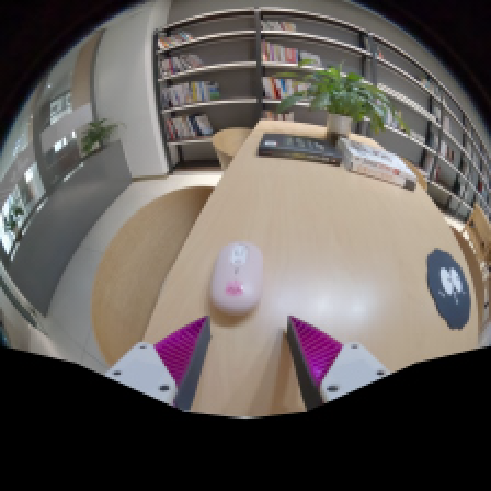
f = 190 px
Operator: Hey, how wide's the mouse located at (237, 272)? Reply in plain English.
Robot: The span of the mouse located at (237, 272) from edge to edge is 5.4 centimeters.
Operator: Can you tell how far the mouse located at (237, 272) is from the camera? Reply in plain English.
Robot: Relative to the camera, the mouse located at (237, 272) sits at a depth of 20.9 centimeters.
